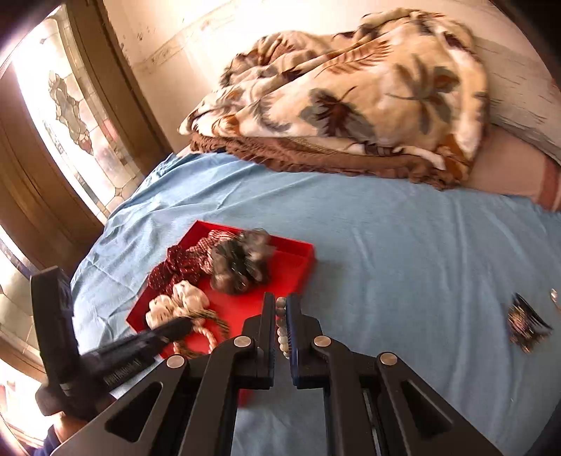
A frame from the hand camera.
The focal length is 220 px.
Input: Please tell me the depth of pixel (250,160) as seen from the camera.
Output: 20.3 inches
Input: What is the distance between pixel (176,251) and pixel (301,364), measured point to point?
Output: 12.3 inches
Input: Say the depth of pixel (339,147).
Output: 15.4 inches
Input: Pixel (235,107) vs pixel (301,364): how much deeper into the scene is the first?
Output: 17.2 inches
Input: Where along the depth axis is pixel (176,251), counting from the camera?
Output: 12.9 inches
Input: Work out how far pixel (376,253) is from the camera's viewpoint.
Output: 11.4 inches
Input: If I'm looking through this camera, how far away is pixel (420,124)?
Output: 11.1 inches
